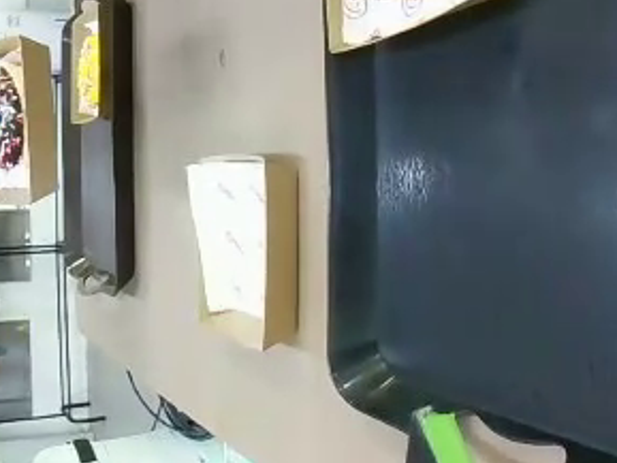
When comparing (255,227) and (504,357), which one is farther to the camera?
(255,227)

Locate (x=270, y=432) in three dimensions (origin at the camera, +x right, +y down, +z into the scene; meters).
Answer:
(-0.029, 0.166, 0.627)

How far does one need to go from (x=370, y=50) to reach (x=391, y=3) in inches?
2.07

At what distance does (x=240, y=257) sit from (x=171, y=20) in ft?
0.97

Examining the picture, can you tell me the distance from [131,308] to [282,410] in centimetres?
38.9

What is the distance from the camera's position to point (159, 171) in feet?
2.74

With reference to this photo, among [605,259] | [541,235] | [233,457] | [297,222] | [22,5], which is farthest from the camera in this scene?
[22,5]

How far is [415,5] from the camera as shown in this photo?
0.41 metres

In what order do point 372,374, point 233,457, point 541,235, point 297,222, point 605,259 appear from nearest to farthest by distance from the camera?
point 605,259 < point 541,235 < point 372,374 < point 297,222 < point 233,457

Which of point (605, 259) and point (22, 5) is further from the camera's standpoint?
point (22, 5)

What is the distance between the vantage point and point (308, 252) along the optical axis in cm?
56.5

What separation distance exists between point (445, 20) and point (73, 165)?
2.816 feet

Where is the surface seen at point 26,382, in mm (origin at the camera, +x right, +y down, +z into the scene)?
(-1565, 865, 4093)

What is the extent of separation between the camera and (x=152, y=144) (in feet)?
2.79

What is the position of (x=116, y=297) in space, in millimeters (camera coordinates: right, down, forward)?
(-253, 88, 1000)

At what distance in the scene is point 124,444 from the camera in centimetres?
107.5

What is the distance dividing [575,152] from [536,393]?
0.12 m

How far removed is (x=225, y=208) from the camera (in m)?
0.64

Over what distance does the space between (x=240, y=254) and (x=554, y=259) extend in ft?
1.07

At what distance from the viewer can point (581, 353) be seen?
346 millimetres

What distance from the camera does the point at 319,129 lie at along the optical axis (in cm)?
54.8

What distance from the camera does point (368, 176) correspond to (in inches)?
18.86
